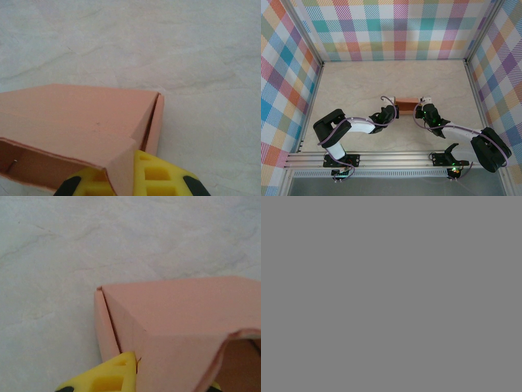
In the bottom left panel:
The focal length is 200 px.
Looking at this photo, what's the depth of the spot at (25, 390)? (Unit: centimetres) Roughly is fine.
14 centimetres

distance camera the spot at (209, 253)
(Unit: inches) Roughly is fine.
11 inches

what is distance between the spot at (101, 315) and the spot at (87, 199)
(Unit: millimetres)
207 millimetres

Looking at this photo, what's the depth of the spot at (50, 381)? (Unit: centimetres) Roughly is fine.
15 centimetres

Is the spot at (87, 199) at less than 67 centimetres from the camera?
yes

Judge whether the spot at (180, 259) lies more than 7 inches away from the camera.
yes

